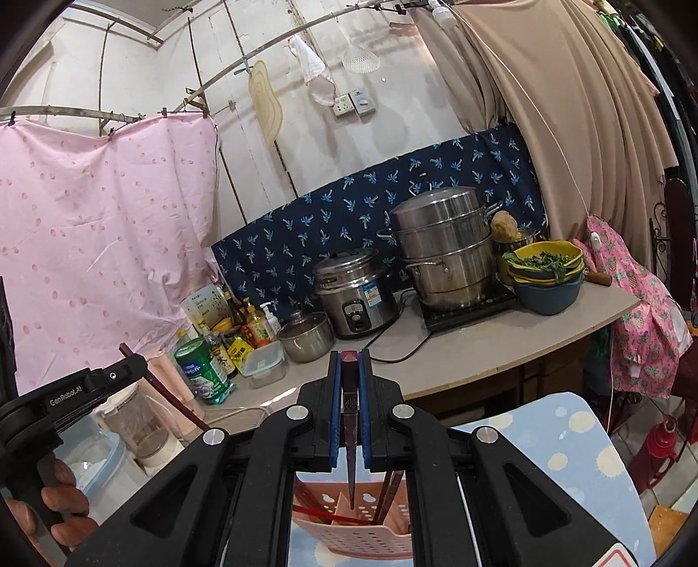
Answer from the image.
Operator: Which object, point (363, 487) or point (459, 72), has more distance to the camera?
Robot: Point (459, 72)
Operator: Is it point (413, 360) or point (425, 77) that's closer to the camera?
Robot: Point (413, 360)
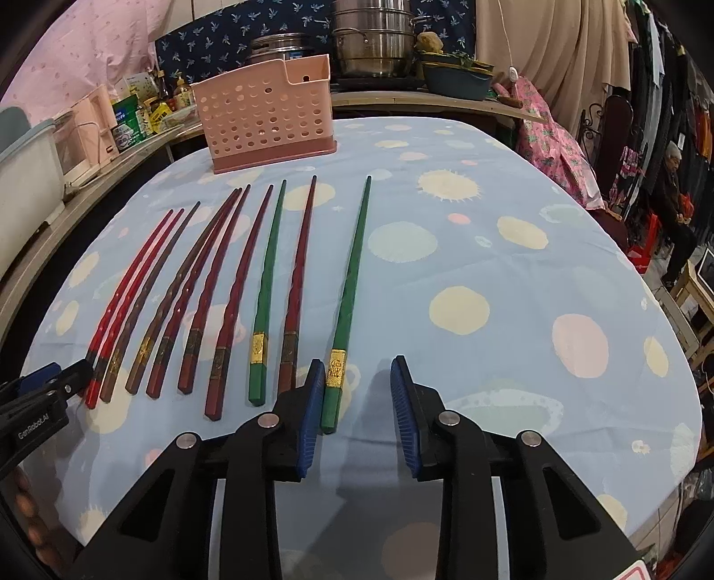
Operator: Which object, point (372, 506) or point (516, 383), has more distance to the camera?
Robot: Point (516, 383)
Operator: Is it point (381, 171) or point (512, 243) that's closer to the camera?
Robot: Point (512, 243)
